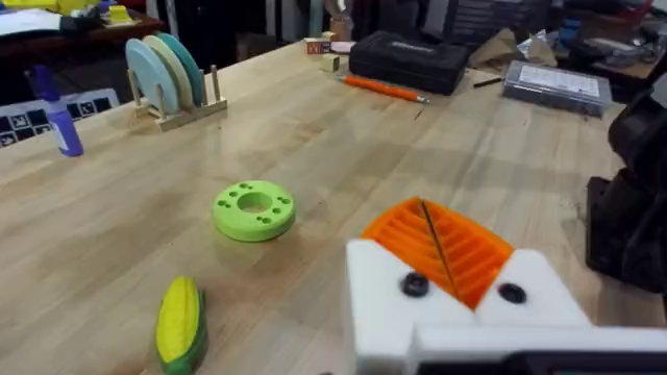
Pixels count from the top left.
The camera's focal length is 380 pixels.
How far from the camera would you say the corn vegetable located at x=179, y=320 is in centimeters?
Around 28.6 cm
The dish rack located at x=171, y=72 closer than 100 cm to the lens?
Yes
How far do you reckon the corn vegetable located at x=179, y=320 is from the dish rack located at x=171, y=72 in centimeters?
Around 38.7 cm
What's the camera depth reading for the spot at x=121, y=56 in centimeters?
Around 148.4 cm
Let me check the distance from the spot at x=148, y=202 to the spot at x=410, y=69. I need it in centimeters.
Around 56.3 cm
Depth comparison between the spot at x=148, y=202 and the spot at x=410, y=69: which is farther?
The spot at x=410, y=69
What's the camera's distance to the spot at x=412, y=127 in centimeters?
Around 64.5 cm
Which of the two, the spot at x=417, y=130 or the spot at x=38, y=229, is further from the camera?
The spot at x=417, y=130
